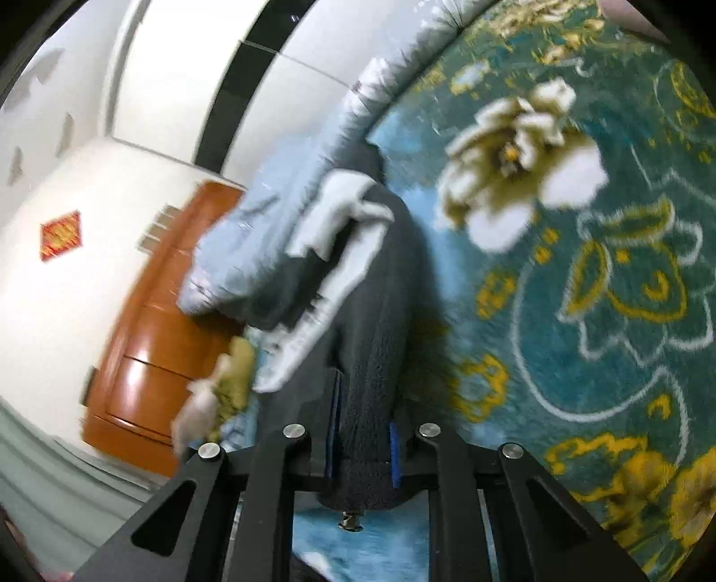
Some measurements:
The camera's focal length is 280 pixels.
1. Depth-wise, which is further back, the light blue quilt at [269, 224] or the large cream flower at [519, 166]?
the light blue quilt
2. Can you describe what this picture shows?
A tilted wide-angle view of a bedroom shows a gripper over a bed with a floral cover, a dark piece of clothing and bunched-up bedding, with a wooden door and pale walls behind.
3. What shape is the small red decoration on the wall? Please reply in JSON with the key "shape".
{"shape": "square"}
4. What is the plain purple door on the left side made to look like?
It isn't purple; it's reddish-brown.
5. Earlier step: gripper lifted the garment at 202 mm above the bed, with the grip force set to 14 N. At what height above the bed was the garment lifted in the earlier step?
202 mm
